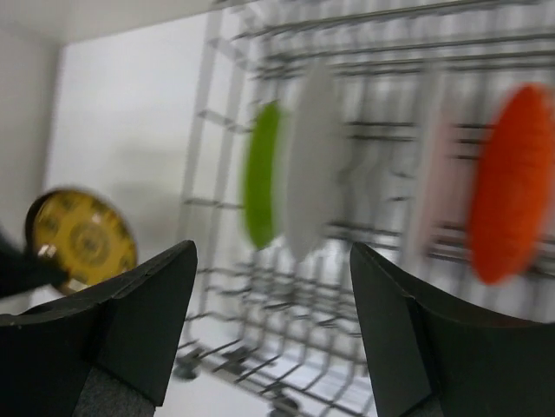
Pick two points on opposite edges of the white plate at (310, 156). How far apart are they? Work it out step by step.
True size ~ 15.6 cm
Edges: (301, 260), (320, 63)
Size in pixels = sqrt((320 - 301)**2 + (260 - 63)**2) = 198 px
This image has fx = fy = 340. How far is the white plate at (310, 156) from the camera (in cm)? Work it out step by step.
Depth = focal length * true size / size in pixels = 340 * 15.6 / 198 = 26.8 cm
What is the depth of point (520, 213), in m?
0.23
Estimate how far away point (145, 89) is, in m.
0.56
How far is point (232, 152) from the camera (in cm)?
46.5
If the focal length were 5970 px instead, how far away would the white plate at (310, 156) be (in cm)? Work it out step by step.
Depth = focal length * true size / size in pixels = 5970 * 15.6 / 198 = 470.4 cm
